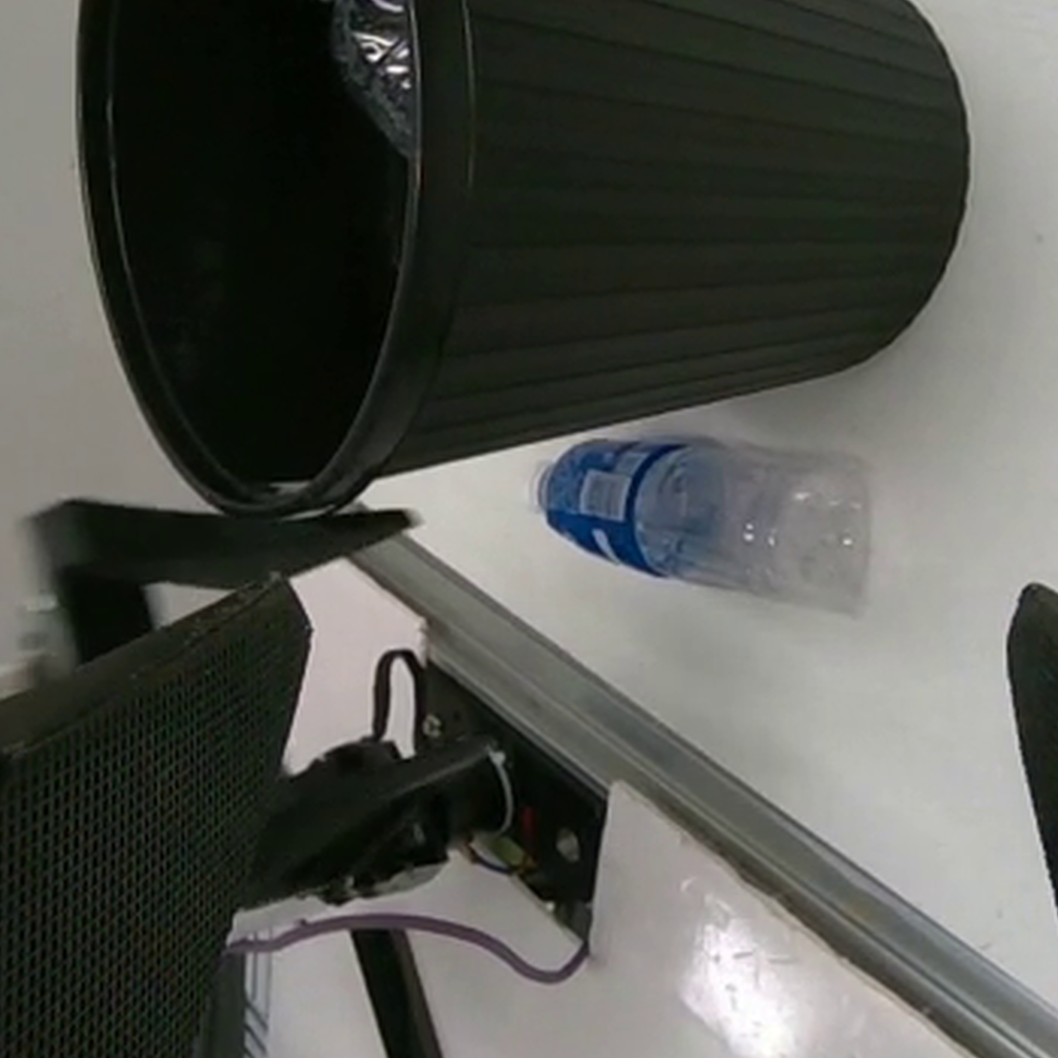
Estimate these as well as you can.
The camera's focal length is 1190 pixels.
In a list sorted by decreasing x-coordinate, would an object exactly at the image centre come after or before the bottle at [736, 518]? After.
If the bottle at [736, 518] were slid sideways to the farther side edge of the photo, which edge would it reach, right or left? Left.
